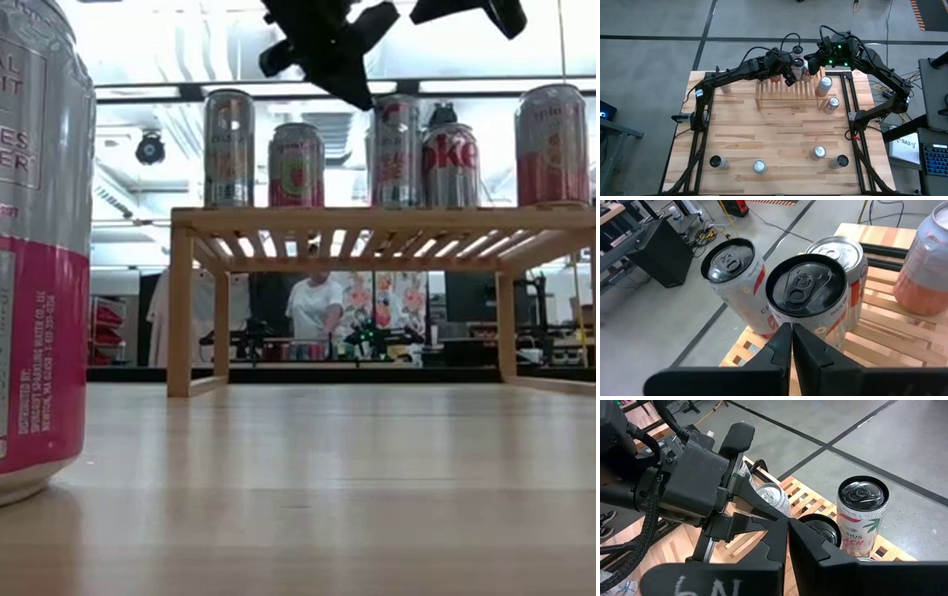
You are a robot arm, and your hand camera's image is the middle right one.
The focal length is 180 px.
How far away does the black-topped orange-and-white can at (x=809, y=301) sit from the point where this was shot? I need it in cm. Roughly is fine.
Depth: 11 cm.
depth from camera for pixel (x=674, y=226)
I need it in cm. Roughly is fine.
I'd estimate 279 cm.
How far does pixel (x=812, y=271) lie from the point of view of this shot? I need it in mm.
It's roughly 124 mm from the lens.
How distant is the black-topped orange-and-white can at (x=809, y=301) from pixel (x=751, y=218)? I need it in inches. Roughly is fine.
My estimate is 108 in.
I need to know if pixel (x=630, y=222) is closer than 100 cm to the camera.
no
